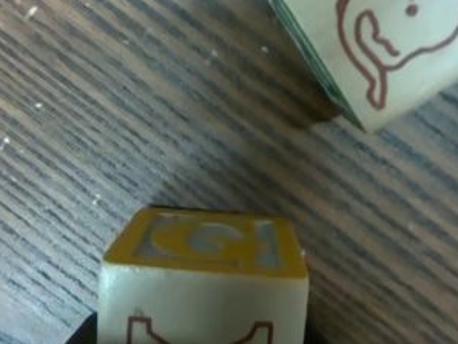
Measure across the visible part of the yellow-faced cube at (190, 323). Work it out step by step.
Real span ≈ 3.0 cm
Endpoints: (99, 323), (304, 323)
Span in the image = 304 − 99 = 205 px
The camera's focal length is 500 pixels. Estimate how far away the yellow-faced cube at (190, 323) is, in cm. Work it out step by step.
Distance = focal length × real span ÷ span in the image = 500 × 3.0 ÷ 205 = 7.3 cm
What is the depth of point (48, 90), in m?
0.100
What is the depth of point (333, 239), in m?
0.098
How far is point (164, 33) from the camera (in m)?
0.095
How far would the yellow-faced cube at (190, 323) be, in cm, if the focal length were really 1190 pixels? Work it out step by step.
Distance = focal length × real span ÷ span in the image = 1190 × 3.0 ÷ 205 = 17.4 cm
